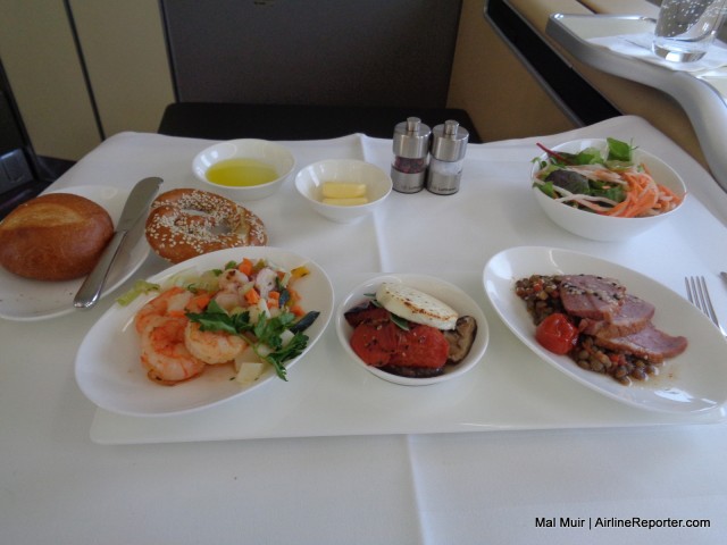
Operator: check: width of the small white bowl of tapas at pixel (412, 329) < 0.062 meters?
[A] Yes
[B] No
Robot: B
Operator: distance from the small white bowl of tapas at pixel (412, 329) to the sesame seed pretzel roll at pixel (200, 225)?
[A] 0.08 meters
[B] 0.34 meters
[C] 0.13 meters
[D] 0.21 meters
Robot: D
Operator: Distance of the small white bowl of tapas at pixel (412, 329) from the lens?
[A] 0.36 meters
[B] 0.22 meters
[C] 0.13 meters
[D] 0.08 meters
Robot: A
Operator: How far is the white salad bowl at pixel (601, 221) to the butter knife at pixel (116, 241)?
[A] 0.70 meters
[B] 0.40 meters
Robot: B
